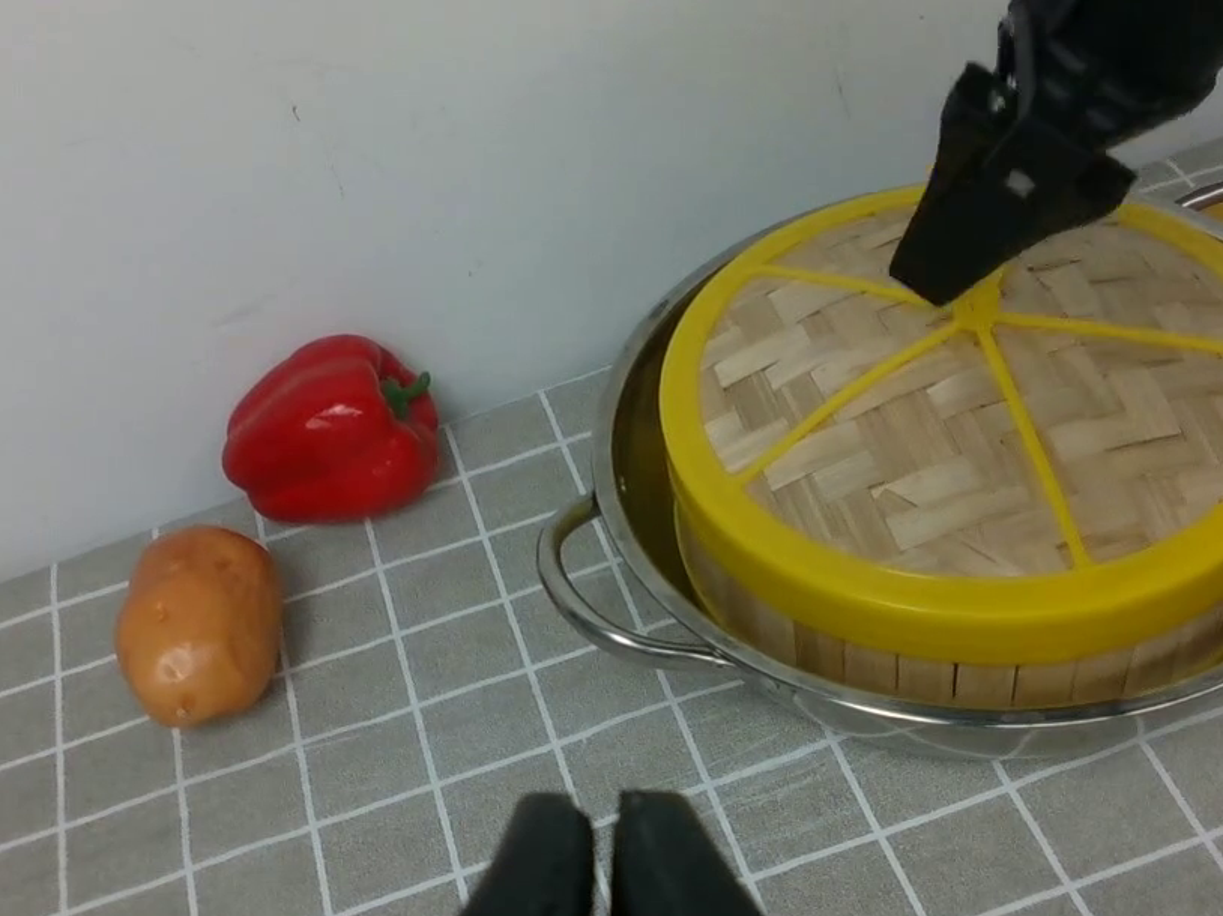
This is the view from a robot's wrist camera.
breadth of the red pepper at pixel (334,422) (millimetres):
88
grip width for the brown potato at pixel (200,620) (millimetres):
60
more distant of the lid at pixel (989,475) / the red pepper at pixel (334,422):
red pepper
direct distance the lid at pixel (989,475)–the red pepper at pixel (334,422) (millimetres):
260
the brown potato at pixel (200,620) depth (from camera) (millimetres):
510
